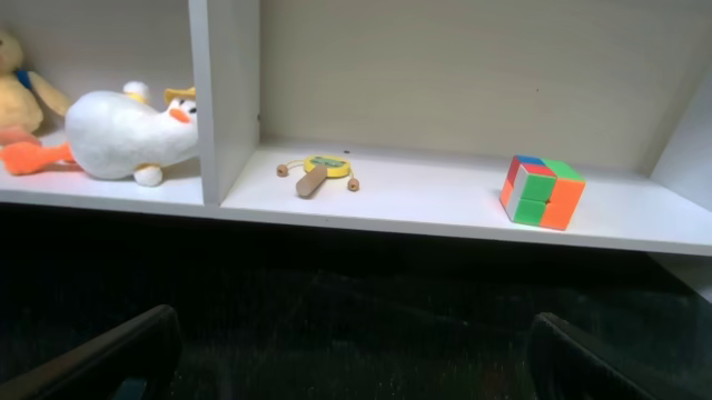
The left-right offset of the cube with respect to the end effector is 15.9 cm right.
The left-right offset of the small yellow rattle drum with respect to the end effector is 3.5 cm left.
The left-right offset of the white duck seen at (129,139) with respect to the end effector is 18.8 cm left.
Only counting the approach direction, the cube is forward of the fingertip plane by 21.3 cm.
The white duck appears at a camera distance of 29.6 cm.
